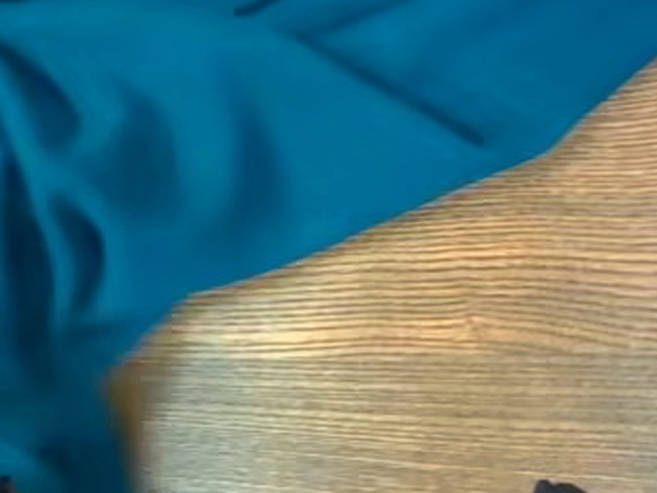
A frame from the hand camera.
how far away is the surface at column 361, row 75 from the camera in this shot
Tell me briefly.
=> Measured from the camera, the surface at column 361, row 75 is 24.3 cm away.
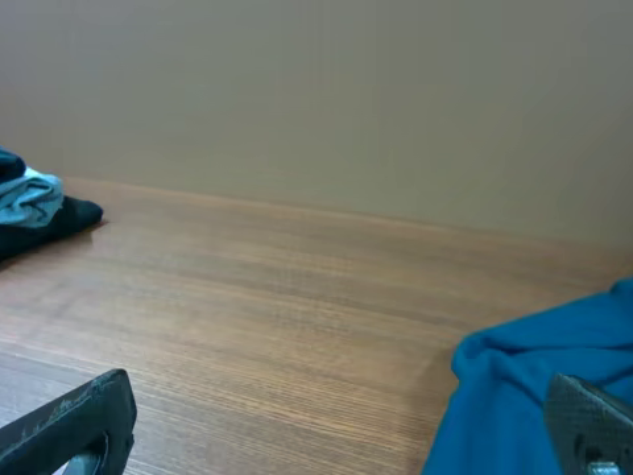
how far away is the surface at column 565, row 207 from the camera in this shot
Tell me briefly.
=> Measured from the camera, the surface at column 565, row 207 is 54.6 cm away.
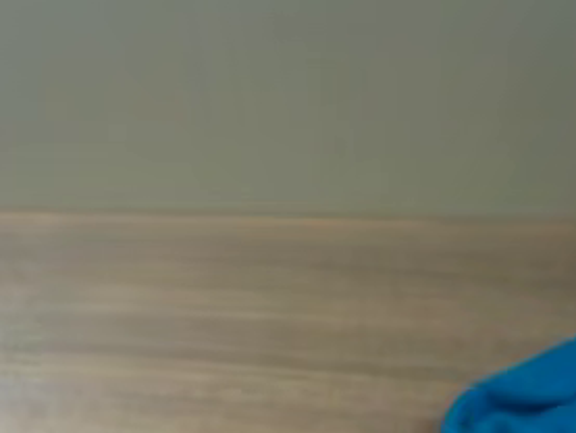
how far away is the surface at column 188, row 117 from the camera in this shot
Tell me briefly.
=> Measured from the camera, the surface at column 188, row 117 is 62.7 cm away.
